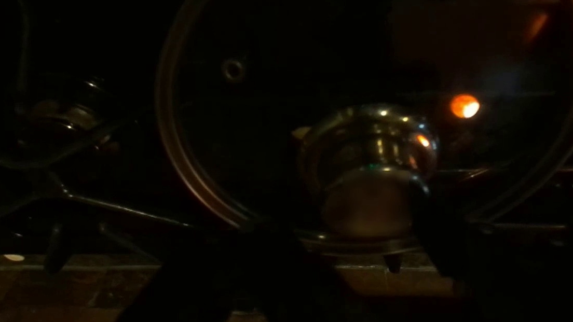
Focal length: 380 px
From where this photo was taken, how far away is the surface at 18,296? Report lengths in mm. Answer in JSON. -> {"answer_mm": 406}
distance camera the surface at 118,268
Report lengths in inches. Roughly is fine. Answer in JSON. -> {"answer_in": 17}
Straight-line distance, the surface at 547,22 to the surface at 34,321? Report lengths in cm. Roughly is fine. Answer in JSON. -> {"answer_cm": 48}
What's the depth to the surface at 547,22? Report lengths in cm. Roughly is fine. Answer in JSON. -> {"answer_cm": 15}
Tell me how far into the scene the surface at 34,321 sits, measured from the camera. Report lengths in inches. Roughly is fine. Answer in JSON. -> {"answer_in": 15}
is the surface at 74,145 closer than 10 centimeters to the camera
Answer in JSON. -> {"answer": false}
